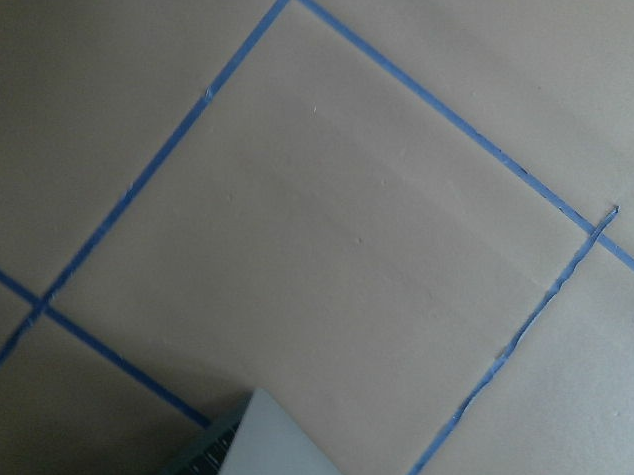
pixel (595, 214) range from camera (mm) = 477
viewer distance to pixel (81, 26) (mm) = 446
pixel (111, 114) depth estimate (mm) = 449
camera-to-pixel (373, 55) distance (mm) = 460
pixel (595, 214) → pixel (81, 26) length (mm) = 544
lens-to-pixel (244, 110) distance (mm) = 456
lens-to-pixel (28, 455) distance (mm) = 453
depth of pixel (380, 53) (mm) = 462
